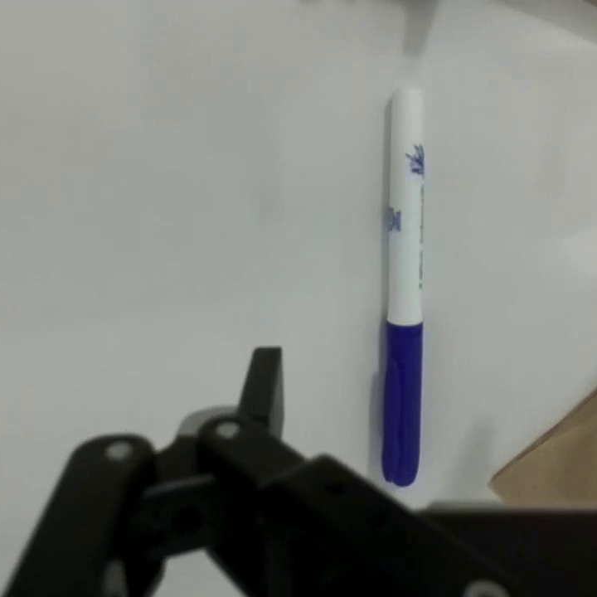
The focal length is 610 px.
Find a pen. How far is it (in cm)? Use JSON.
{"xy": [401, 417], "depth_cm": 21.1}
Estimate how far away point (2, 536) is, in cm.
21.5
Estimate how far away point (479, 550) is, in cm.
8.4
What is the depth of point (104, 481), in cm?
9.9
